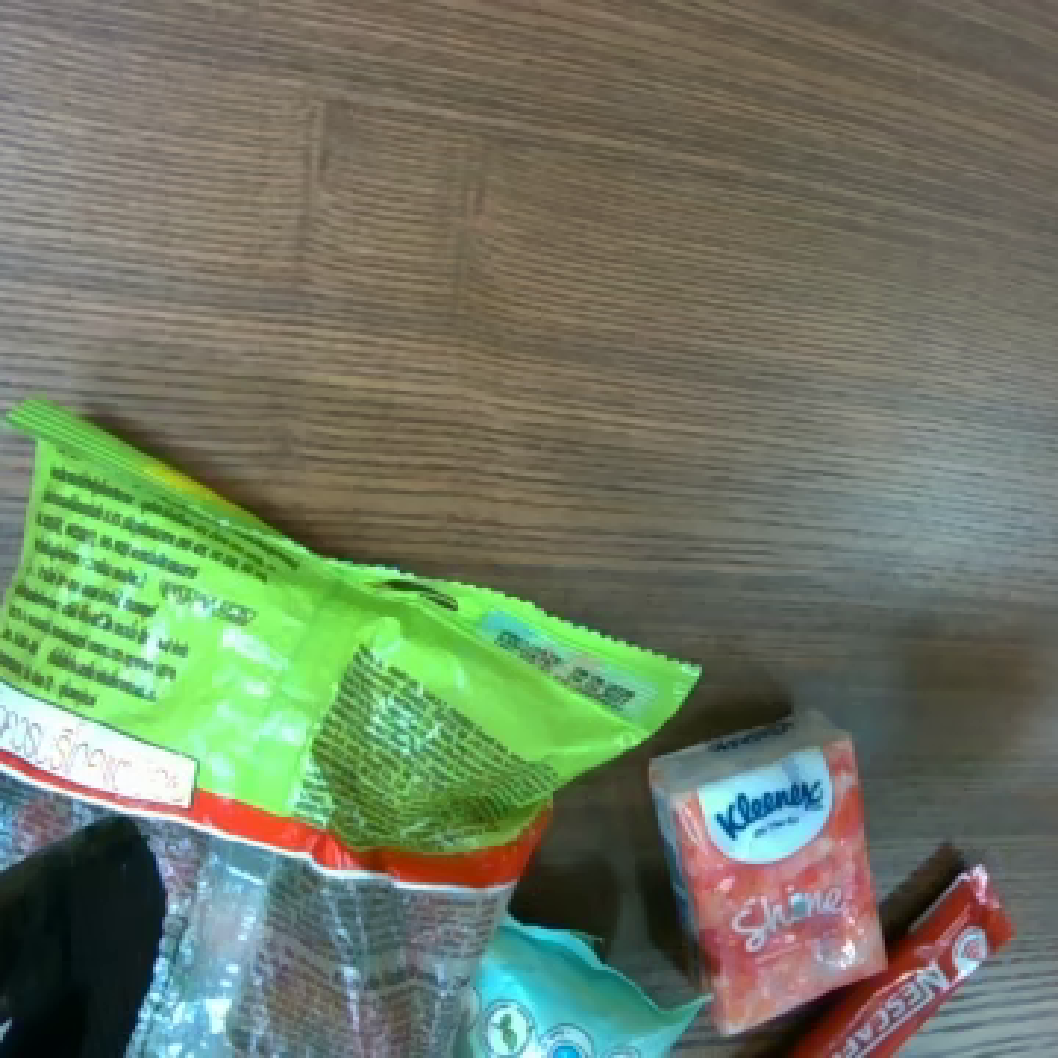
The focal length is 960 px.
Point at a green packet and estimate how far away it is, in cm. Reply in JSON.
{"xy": [330, 706], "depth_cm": 18.5}
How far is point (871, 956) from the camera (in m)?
0.26
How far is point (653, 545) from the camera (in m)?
0.26
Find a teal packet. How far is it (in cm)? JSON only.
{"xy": [559, 1009], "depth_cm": 23.2}
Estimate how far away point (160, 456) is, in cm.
20.9
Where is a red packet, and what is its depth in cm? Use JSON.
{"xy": [756, 792], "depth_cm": 24.3}
